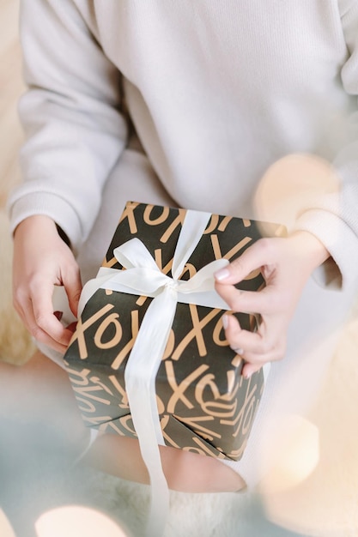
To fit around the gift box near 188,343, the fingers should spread 16.3 cm.
